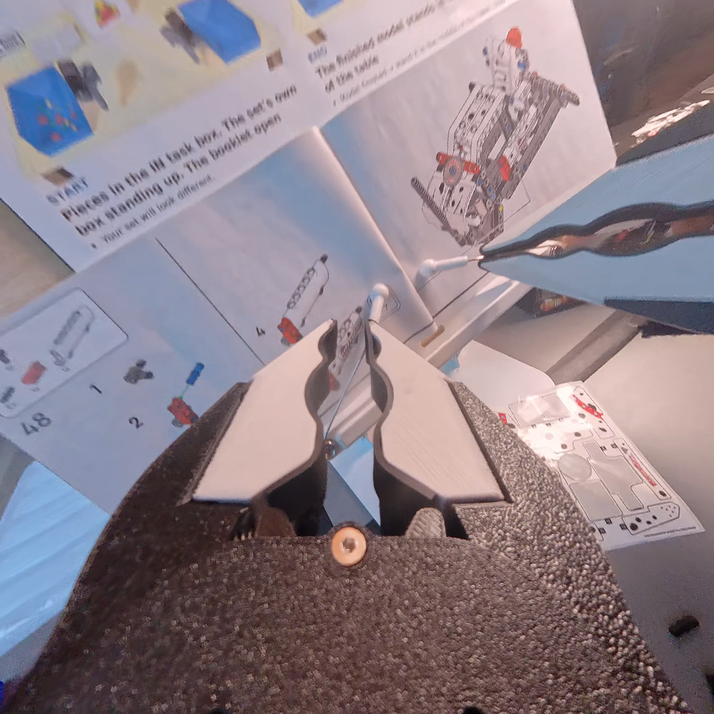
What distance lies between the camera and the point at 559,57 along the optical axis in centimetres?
19.2

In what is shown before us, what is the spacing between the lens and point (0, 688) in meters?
0.306

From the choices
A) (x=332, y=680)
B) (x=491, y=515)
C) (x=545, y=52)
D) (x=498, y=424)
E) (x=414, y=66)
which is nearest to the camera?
(x=332, y=680)

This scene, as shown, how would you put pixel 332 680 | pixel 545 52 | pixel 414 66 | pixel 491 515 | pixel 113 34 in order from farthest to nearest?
pixel 545 52
pixel 414 66
pixel 113 34
pixel 491 515
pixel 332 680

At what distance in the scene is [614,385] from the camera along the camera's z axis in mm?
287

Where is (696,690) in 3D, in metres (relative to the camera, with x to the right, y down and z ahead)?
(0.191, 0.188, 0.169)

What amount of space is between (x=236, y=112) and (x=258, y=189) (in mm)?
35

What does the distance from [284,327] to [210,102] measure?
10.5cm

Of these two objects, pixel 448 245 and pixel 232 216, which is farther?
pixel 448 245

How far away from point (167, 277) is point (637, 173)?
208 mm

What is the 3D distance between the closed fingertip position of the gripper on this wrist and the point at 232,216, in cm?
7.9

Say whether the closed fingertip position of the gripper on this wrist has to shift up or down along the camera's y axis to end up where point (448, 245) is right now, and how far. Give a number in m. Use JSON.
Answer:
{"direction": "up", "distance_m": 0.055}

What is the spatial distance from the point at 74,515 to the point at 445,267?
1.094 metres

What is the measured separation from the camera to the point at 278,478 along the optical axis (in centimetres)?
6.7

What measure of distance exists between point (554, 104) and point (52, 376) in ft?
1.040

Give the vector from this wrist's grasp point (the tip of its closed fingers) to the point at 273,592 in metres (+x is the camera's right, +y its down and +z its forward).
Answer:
(-0.013, 0.051, -0.106)

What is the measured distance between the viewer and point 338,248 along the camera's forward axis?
16.1 cm

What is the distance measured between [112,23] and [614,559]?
1.334 ft

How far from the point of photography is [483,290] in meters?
0.195

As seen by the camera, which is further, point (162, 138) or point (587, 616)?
point (162, 138)

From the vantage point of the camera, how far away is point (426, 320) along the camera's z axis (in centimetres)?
18.3

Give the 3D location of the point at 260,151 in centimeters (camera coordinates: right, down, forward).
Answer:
(-4.6, -9.9, 14.5)

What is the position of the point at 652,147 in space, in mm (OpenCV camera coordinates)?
(120, -85, 122)

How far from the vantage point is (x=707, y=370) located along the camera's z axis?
0.267 m

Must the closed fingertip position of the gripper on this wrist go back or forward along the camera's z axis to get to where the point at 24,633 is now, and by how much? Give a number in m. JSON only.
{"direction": "forward", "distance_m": 0.228}

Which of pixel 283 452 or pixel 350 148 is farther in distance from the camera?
pixel 350 148

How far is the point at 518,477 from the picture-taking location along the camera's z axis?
68mm
